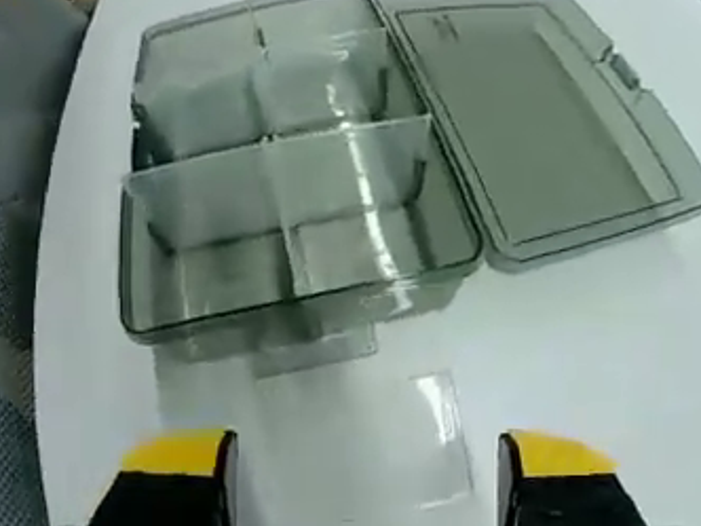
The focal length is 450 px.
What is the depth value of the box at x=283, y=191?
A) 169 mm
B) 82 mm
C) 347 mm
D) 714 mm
A
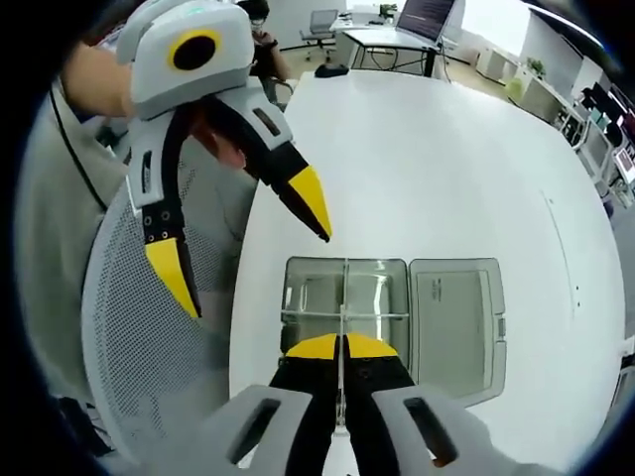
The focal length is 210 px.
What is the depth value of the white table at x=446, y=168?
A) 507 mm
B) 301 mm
B
